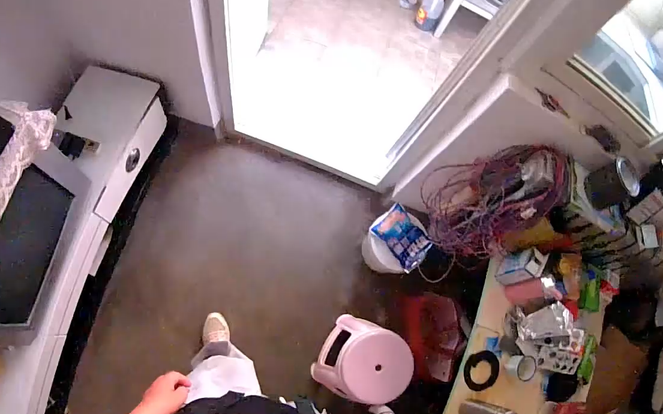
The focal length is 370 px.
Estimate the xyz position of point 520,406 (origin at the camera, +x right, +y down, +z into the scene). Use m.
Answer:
(0.585, 0.581, 0.893)

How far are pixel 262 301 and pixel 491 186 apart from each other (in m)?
0.910

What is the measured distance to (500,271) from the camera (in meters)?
0.986

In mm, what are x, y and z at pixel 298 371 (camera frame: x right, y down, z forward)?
(-119, 629, 1324)

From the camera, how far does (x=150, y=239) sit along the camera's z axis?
129.4 centimetres

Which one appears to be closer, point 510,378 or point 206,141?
point 510,378

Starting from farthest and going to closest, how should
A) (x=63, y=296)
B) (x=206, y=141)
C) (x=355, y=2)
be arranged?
1. (x=355, y=2)
2. (x=206, y=141)
3. (x=63, y=296)

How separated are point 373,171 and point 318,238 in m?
0.355

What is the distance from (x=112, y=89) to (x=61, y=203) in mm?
502

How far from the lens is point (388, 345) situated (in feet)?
3.716

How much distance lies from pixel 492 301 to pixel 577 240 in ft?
0.997

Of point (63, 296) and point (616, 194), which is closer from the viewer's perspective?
point (616, 194)

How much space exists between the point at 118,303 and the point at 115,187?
44.8 cm

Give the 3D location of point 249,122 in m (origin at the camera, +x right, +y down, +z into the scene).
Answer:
(-0.343, -0.363, 1.528)

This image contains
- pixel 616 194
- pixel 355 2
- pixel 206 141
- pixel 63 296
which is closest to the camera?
pixel 616 194

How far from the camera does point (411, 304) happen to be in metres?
1.300

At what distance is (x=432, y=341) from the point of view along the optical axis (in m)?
1.260

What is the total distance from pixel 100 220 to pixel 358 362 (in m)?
0.948

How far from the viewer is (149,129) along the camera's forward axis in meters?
1.168

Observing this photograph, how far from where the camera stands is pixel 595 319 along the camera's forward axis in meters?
0.966

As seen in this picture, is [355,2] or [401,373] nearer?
[401,373]

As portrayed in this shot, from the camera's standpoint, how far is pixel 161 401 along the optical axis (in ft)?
1.620

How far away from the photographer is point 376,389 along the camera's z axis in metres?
1.052
